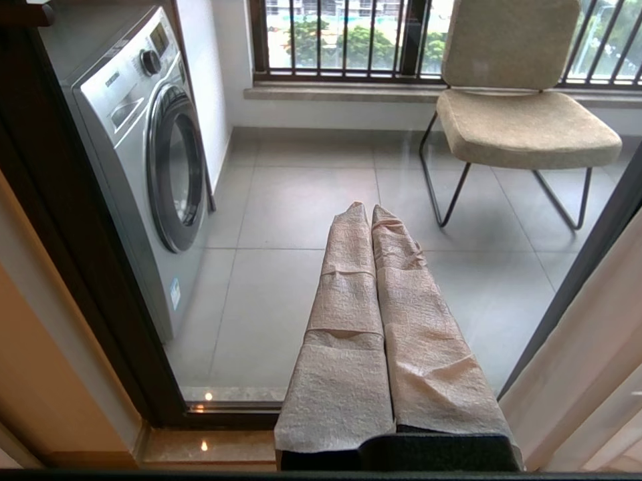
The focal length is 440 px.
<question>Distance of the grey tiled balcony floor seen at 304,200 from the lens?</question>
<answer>180.8 centimetres</answer>
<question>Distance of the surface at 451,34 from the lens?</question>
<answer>161.6 centimetres</answer>
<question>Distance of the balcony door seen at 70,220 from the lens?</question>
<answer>66.3 centimetres</answer>
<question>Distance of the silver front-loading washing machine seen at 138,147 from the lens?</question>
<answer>96.6 centimetres</answer>
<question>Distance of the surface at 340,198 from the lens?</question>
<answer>181.6 centimetres</answer>
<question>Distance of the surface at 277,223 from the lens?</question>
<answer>171.0 centimetres</answer>
